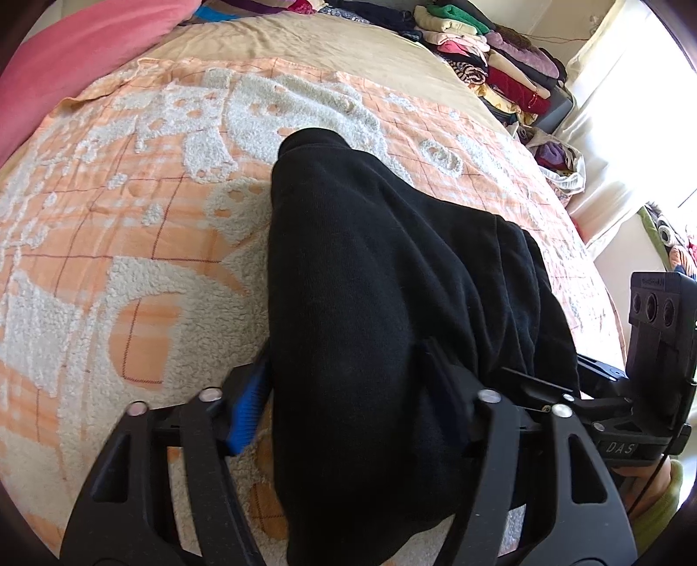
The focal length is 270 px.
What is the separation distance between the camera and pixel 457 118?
430mm

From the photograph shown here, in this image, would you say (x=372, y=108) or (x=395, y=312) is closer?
(x=395, y=312)

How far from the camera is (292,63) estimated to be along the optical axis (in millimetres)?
339

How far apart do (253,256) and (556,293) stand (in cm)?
34.1

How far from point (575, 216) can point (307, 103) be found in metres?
1.661

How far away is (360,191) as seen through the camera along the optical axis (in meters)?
0.142

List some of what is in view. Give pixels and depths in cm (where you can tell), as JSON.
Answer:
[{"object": "beige sheet", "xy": [326, 48], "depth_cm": 46.5}, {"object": "pink pillow", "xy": [87, 56]}, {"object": "black garment", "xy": [373, 279], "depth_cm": 11.4}, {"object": "orange-and-white blanket", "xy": [131, 210], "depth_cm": 14.5}]

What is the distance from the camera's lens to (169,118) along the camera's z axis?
19.9 cm

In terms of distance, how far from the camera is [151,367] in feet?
0.364

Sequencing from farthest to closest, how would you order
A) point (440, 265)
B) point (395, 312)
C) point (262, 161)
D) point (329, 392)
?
1. point (262, 161)
2. point (440, 265)
3. point (395, 312)
4. point (329, 392)

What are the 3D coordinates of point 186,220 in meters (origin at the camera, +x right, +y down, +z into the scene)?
(-0.111, -0.039, 0.158)

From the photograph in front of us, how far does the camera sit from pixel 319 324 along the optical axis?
0.098 m

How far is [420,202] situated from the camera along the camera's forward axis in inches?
6.75

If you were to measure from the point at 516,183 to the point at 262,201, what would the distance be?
1.349 ft

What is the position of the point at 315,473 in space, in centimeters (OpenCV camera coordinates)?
(-1.2, 7.1, 7.8)

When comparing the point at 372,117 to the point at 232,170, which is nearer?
the point at 232,170

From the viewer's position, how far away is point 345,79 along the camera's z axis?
0.352m

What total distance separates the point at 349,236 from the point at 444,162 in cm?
25.8
